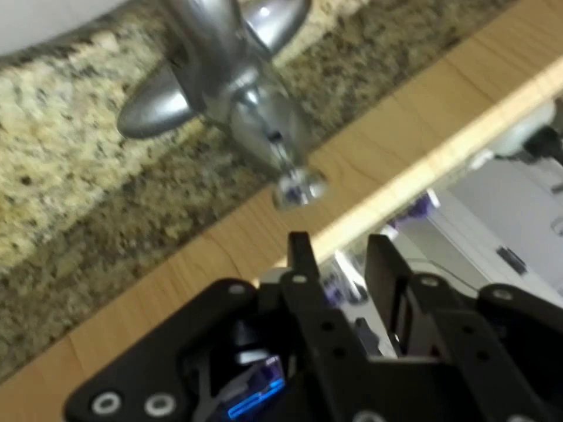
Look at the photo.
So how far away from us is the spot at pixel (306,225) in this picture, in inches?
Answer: 11.2in
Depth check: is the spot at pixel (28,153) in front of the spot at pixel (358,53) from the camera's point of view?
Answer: Yes
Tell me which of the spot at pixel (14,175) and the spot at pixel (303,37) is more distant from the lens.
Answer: The spot at pixel (303,37)
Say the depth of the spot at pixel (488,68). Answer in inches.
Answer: 11.3in
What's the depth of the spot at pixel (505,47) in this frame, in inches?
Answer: 11.4in
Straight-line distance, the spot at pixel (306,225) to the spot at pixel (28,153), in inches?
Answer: 7.3in
